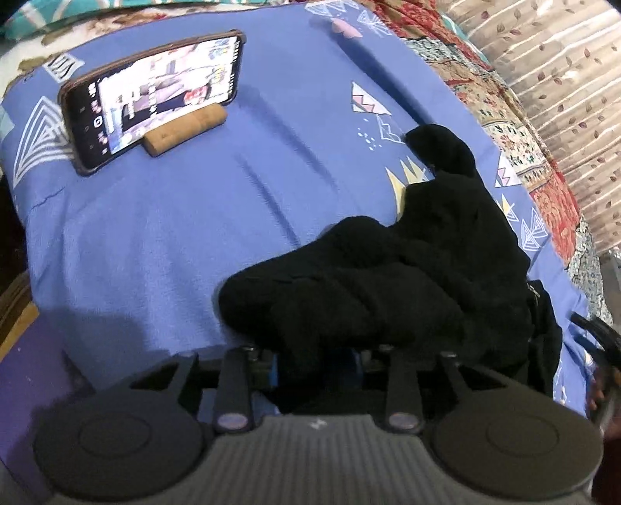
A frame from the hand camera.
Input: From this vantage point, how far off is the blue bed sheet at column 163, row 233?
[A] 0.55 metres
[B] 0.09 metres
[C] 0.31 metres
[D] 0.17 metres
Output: [D]
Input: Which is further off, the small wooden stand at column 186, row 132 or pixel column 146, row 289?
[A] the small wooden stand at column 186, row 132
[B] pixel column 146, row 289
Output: [A]
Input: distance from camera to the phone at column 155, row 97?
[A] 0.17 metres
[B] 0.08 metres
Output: [A]
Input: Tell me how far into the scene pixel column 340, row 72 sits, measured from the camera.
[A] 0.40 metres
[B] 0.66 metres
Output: [A]
